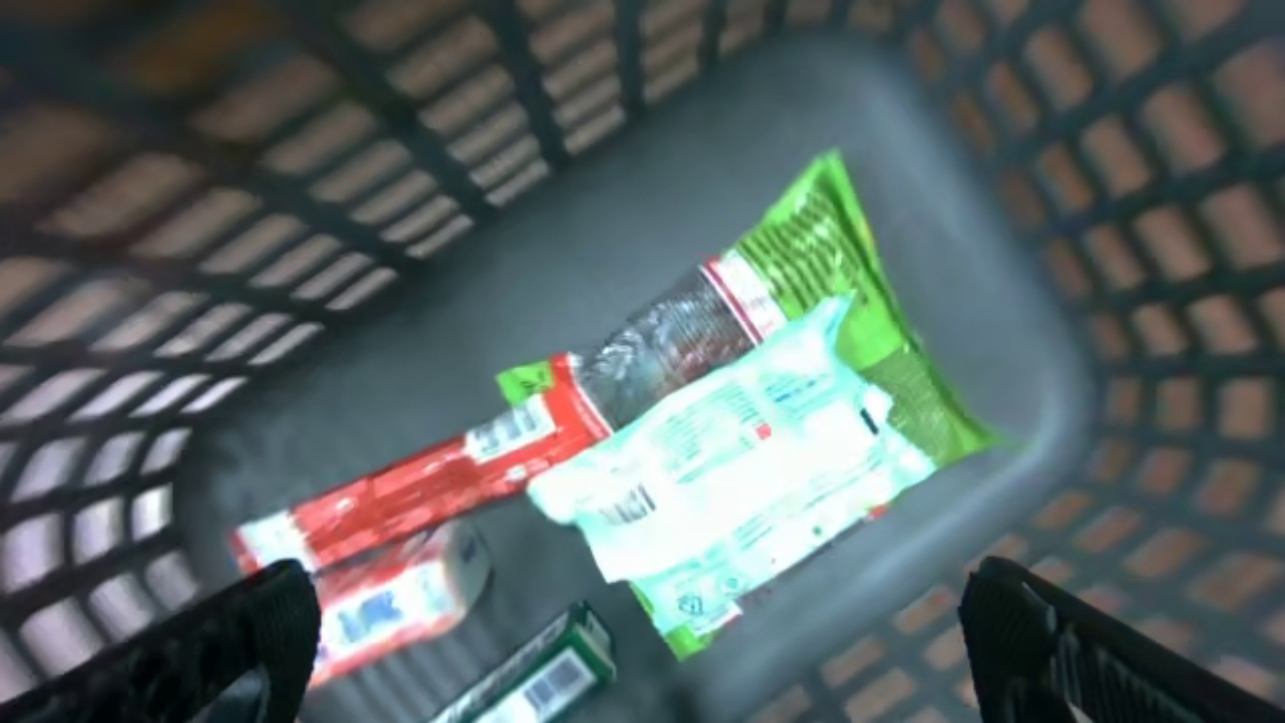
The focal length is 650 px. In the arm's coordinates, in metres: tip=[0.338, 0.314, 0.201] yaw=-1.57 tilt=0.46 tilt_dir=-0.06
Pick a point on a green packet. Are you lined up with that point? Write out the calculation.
Green packet: pixel (814, 223)
Where the gripper would land: (629, 453)
Gap right in the picture ≈ 0.071 m
Gap up in the picture ≈ 0.089 m
Picture right, in the arm's axes = (cos(yaw), sin(yaw)) = (cos(-1.57), sin(-1.57)) = (0.001, -1.000)
Picture up, in the arm's axes = (-sin(yaw), cos(yaw)) = (1.000, 0.001)
Move = gap right · picture right + gap up · picture up = 0.071 · (0.001, -1.000) + 0.089 · (1.000, 0.001) = (0.089, -0.071) m
Target = tip + move = (0.338, 0.314) + (0.089, -0.071) = (0.427, 0.243) m
Distance to move = √(0.089² + (-0.071)²) = 0.114 m
Lined up (within 0.02 m)? 0.114 ≥ 0.02, so no
